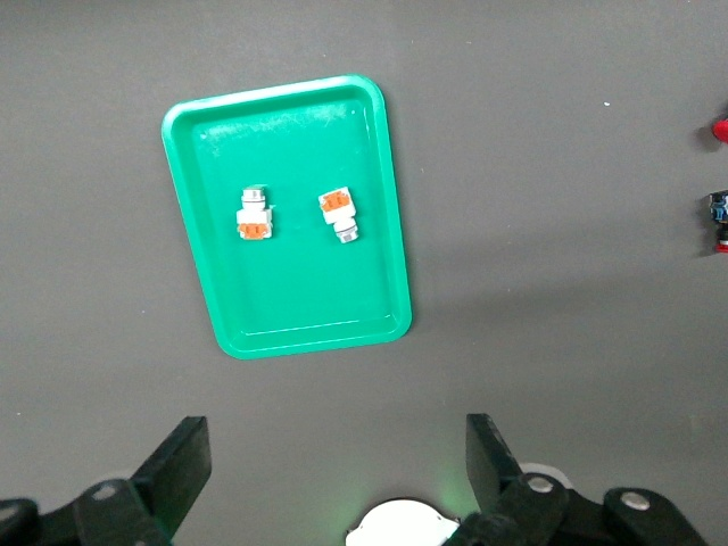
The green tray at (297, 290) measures 26.3 centimeters across.
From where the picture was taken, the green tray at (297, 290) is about 59.9 centimeters away.
